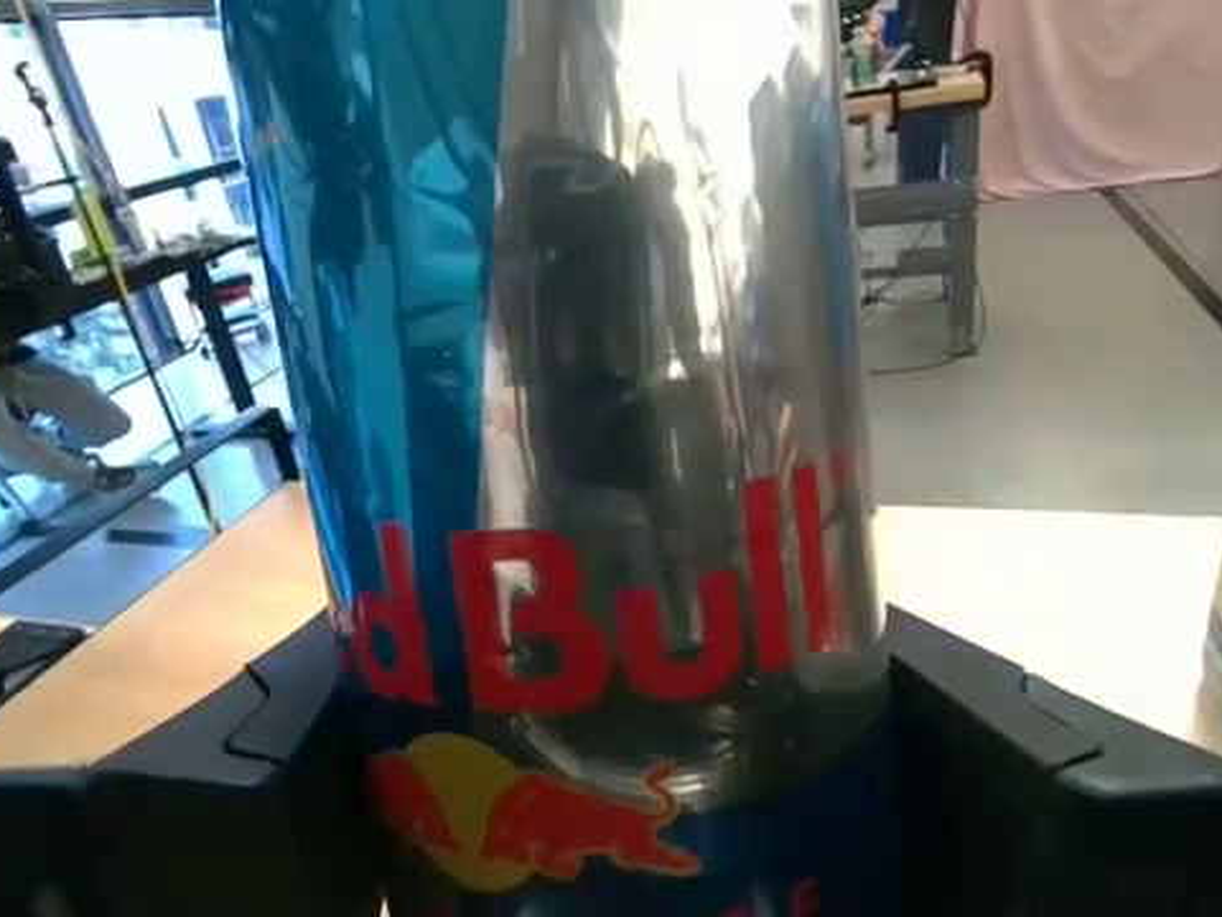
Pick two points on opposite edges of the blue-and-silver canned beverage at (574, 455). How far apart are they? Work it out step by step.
True size: about 4.6 cm
Opposite edges: (309, 476), (865, 434)
Size in the image = sqrt((865 - 309)^2 + (476 - 434)^2) = 558 px
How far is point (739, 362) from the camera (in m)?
0.061
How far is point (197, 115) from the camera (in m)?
3.860
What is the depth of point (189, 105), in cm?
383.3
